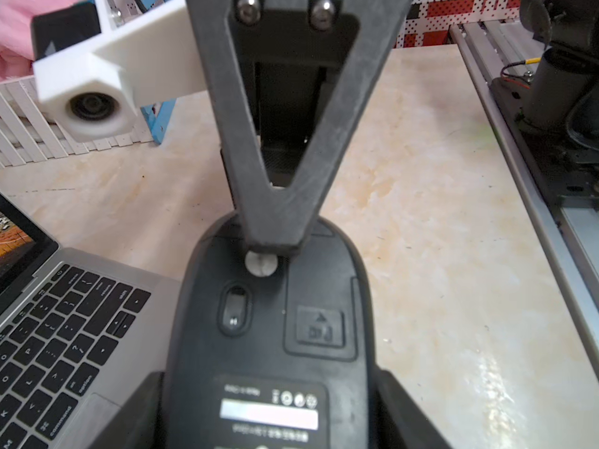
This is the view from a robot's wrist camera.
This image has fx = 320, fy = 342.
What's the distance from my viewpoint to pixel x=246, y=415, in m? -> 0.073 m
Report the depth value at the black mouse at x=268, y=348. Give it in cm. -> 8.2 cm
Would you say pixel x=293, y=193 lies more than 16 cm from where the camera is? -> No
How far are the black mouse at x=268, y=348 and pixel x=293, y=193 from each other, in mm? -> 37 mm
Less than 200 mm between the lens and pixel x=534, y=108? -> No
